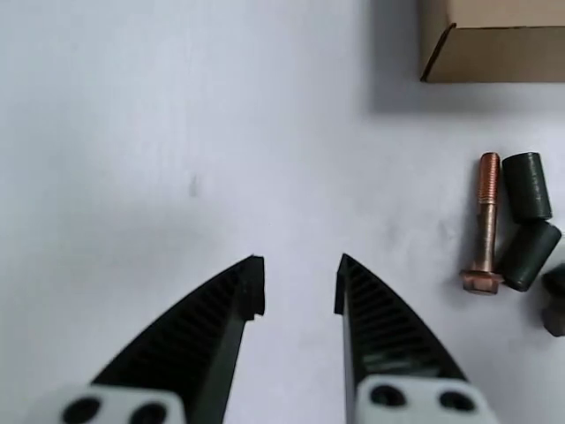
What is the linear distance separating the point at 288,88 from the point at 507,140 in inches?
5.03

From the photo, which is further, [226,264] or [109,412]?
[226,264]

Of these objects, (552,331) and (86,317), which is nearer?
(552,331)

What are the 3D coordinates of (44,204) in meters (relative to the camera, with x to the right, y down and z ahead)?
(-0.143, -0.004, 0.240)

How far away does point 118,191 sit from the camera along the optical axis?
23.7 centimetres

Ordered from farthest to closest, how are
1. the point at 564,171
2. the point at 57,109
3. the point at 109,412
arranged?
the point at 57,109, the point at 564,171, the point at 109,412

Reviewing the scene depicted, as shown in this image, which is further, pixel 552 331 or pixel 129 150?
pixel 129 150

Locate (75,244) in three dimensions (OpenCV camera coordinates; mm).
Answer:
(-120, 19, 232)

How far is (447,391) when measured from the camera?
7.5 centimetres

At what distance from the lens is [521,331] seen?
0.200 metres

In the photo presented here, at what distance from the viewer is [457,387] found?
0.076 meters

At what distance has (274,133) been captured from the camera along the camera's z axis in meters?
0.236

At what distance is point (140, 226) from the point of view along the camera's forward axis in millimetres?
231

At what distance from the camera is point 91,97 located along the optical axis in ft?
0.831

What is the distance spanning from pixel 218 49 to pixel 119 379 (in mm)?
220

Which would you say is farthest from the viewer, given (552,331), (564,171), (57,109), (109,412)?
(57,109)

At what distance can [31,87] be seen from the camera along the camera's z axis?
26.0 cm

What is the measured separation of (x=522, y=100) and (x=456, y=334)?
0.446ft

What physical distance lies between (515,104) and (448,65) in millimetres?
47

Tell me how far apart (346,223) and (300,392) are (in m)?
0.091

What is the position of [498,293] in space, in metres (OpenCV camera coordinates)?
(0.110, 0.042, 0.205)

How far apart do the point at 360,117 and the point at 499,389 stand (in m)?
0.159

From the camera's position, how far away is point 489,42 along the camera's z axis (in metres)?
0.194
